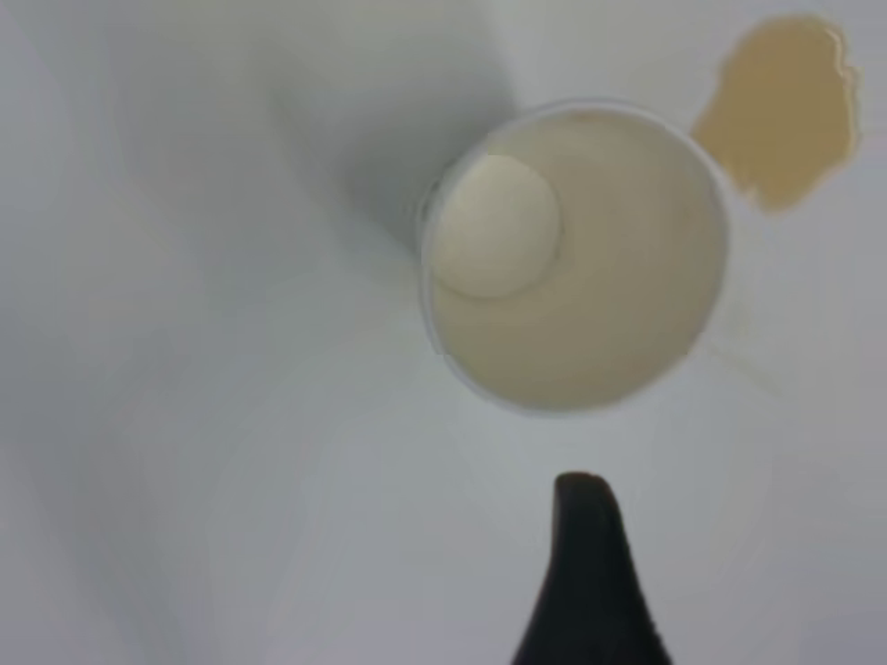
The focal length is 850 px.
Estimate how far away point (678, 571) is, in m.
0.413
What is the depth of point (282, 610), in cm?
37.9
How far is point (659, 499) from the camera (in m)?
0.402
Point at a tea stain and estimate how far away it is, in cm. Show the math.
Pixel: (779, 108)
Endpoints: (734, 49), (839, 164)
Apparent size = sqrt((839 - 734)^2 + (164 - 49)^2) = 156 px
Actual size: about 7.1 cm
Depth = focal length * actual size / apparent size = 850 * 7.1 / 156 = 38.7 cm
